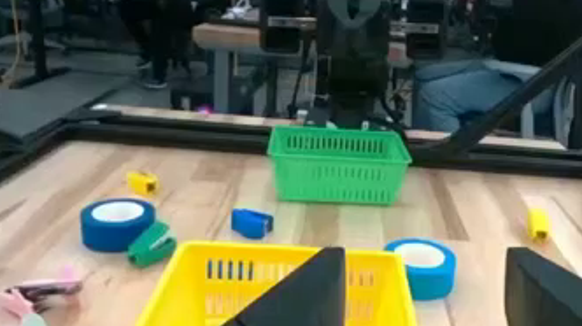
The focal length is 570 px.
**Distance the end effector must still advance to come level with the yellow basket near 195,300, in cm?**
23.1

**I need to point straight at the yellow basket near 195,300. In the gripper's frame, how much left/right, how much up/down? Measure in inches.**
left 5.2; down 6.1

